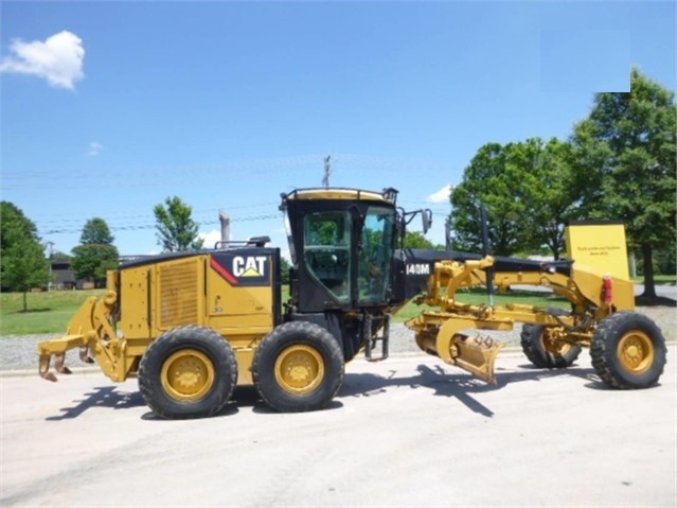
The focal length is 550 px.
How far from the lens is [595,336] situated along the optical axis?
8.24 metres

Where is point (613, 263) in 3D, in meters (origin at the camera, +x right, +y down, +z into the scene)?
(4.86, 0.17, 9.76)

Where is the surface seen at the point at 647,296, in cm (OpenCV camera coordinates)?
(1402, 192, 2505)

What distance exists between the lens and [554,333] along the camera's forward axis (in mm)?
9766

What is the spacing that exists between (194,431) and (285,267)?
319cm

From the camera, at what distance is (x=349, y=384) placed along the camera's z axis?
8.95 m

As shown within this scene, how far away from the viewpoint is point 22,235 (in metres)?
38.8

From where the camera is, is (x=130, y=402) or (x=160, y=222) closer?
(x=130, y=402)

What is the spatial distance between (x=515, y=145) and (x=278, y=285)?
38.3 m

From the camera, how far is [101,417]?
23.8 feet

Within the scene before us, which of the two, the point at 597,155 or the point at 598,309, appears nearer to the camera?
the point at 598,309

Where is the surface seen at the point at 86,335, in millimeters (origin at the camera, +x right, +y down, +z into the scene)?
(-3415, 1105, 7484)

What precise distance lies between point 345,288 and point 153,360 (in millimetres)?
2766

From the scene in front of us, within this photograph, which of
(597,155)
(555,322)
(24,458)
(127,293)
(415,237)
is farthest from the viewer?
(415,237)

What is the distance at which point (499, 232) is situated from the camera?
4006 cm

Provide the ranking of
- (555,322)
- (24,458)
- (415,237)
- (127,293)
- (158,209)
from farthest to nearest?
(415,237) → (158,209) → (555,322) → (127,293) → (24,458)

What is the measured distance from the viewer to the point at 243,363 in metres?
7.64

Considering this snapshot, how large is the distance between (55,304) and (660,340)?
129 feet

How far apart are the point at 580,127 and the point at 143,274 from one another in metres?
26.6

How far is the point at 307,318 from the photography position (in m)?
7.94

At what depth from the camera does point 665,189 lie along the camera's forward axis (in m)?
23.1

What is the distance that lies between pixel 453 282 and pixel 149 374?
15.2ft

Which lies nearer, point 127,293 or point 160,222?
point 127,293
